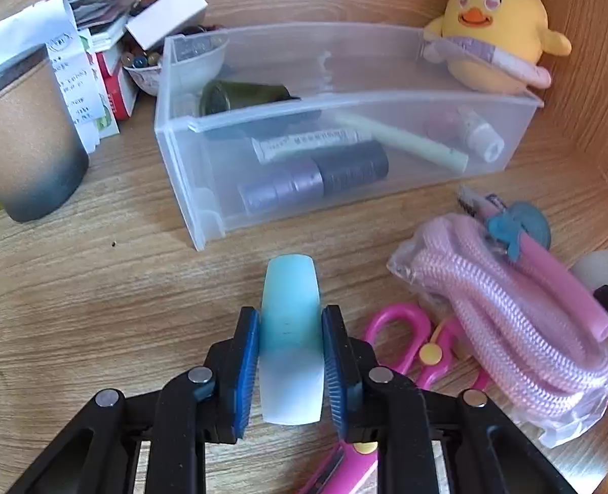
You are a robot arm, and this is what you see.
**Question:** What is the distance between the camera and the point at (242, 75), in mm? Answer in a sentence.
**Answer:** That's 243 mm.

**Question:** What is the distance between the camera and the point at (214, 364), in mm? Answer in a sentence.
**Answer:** That's 87 mm.

**Question:** What is the distance between the camera and the point at (441, 90), in mm? Answer in a sentence.
**Answer:** That's 267 mm.

**Question:** What is the distance between the camera and the point at (522, 111), in mm? Answer in a sentence.
**Answer:** That's 166 mm.

**Question:** What is the distance between the camera and the point at (360, 285), in mm? Answer in a sentence.
**Answer:** That's 155 mm.

